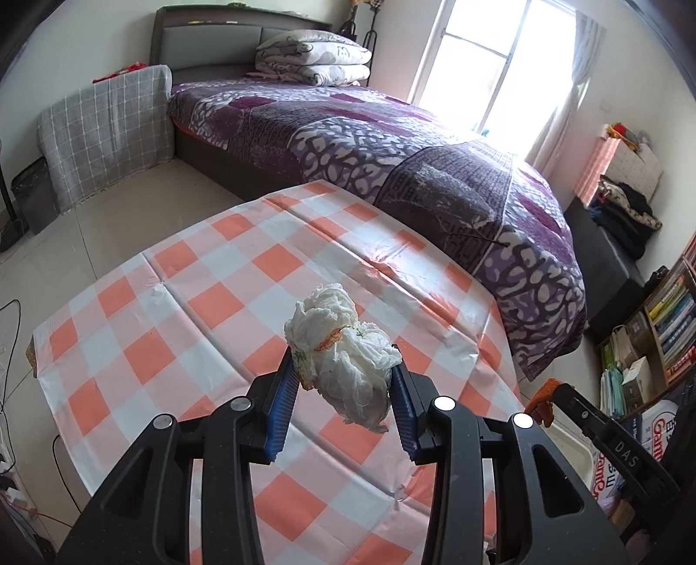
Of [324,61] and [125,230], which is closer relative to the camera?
[125,230]

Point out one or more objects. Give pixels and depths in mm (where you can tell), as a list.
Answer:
- orange-and-white checked tablecloth [196,304]: 306 mm
- crumpled white tissue wad [344,347]: 110 mm
- bookshelf [670,317]
- purple patterned blanket [392,143]: 604 mm
- orange scrap [546,391]: 153 mm

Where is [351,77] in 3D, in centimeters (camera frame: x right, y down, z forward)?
(5.7, -142.4, 140.5)

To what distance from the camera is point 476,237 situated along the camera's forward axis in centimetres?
48.6

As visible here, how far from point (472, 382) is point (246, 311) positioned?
0.310m

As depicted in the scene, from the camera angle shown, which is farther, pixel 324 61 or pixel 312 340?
pixel 324 61

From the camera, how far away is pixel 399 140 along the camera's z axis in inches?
25.25

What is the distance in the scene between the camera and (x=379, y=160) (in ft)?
1.807

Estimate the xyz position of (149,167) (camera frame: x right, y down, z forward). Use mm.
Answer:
(-944, -585, 959)

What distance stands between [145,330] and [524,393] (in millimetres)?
912

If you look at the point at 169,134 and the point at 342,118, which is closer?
the point at 342,118

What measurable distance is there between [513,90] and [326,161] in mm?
2273

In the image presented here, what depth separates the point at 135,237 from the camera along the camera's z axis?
0.690 m

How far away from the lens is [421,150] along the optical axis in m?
0.613

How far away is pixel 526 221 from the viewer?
1.763 feet

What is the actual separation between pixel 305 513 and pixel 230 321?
0.765ft

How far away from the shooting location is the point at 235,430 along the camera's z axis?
6.4cm

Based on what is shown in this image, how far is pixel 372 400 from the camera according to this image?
9.9 cm
